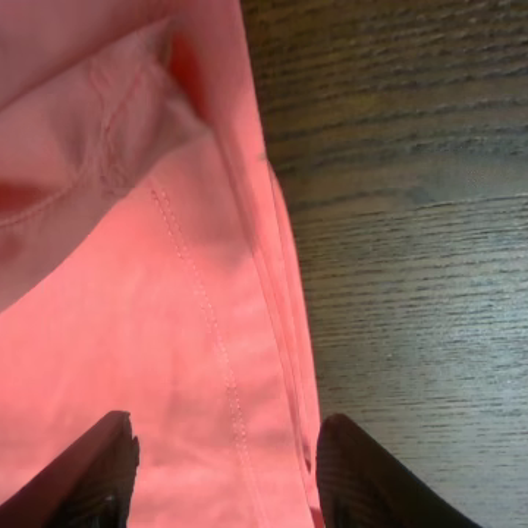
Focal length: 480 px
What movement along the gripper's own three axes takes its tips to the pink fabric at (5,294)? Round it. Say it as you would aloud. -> Left three inches / up zero inches / forward two inches.
